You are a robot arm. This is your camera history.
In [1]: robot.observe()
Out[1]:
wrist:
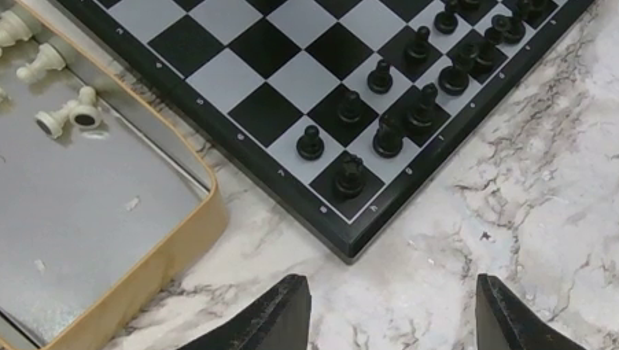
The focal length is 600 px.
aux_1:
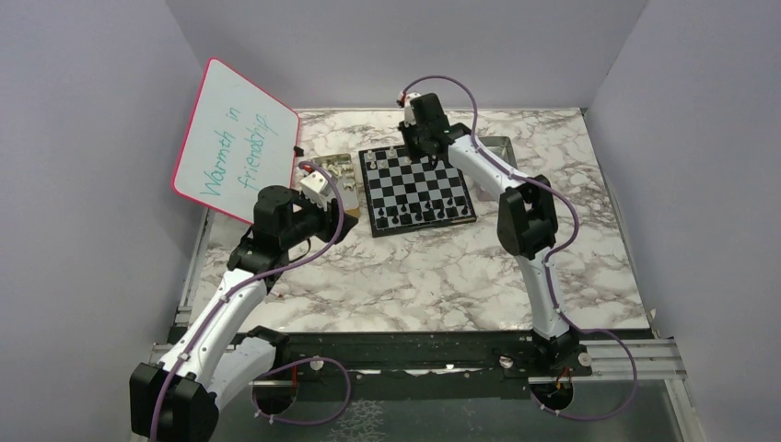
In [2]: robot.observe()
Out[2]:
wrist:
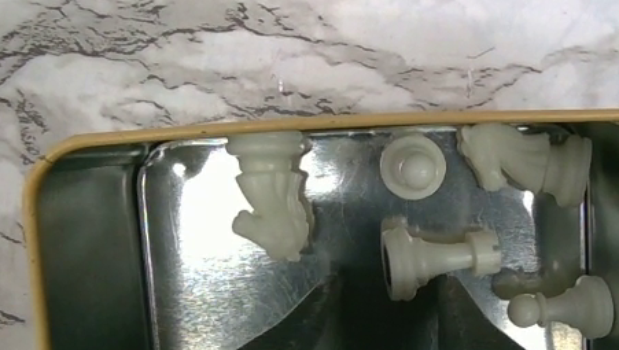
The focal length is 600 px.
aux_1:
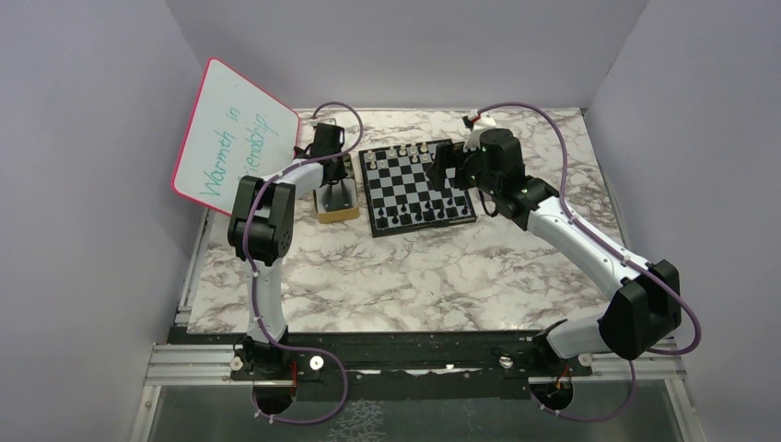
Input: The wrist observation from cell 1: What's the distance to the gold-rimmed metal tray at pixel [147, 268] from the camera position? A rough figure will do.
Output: 299 mm.
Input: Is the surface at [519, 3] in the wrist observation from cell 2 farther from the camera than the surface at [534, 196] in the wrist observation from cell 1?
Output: No.
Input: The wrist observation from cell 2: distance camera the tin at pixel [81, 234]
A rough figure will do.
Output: 129 mm.
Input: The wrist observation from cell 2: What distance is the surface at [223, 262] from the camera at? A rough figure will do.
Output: 157 mm.
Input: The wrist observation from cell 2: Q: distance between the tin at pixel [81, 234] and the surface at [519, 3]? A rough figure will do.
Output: 115 mm.
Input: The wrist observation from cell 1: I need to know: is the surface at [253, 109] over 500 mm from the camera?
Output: No.
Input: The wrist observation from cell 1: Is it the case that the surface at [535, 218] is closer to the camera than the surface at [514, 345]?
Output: No.
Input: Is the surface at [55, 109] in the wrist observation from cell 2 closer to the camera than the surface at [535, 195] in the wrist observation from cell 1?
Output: Yes.
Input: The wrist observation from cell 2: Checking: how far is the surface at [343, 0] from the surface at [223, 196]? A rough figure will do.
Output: 58 mm.
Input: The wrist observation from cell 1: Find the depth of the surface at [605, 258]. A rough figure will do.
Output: 345 mm.
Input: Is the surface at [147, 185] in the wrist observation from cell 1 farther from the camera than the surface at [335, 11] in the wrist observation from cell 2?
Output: Yes.
